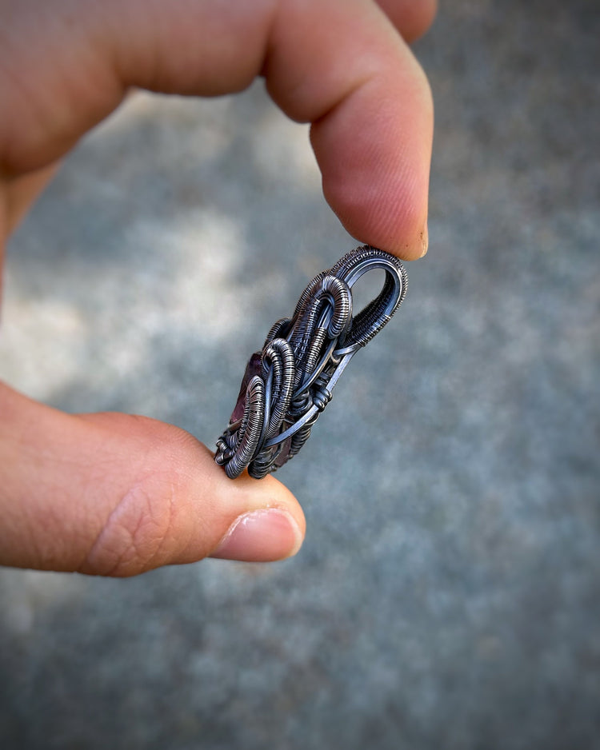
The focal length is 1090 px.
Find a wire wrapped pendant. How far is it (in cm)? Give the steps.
Location: (306, 364)
Edge pixels: (227, 474), (384, 252)
Span in the image = sqrt((384 - 227)**2 + (474 - 252)**2) = 272 px
True span ~ 3.7 cm
Depth = focal length * true span / span in the image = 1090 * 3.7 / 272 = 14.8 cm
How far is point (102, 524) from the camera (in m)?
0.144
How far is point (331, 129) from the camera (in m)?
0.171
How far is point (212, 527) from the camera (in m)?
0.152
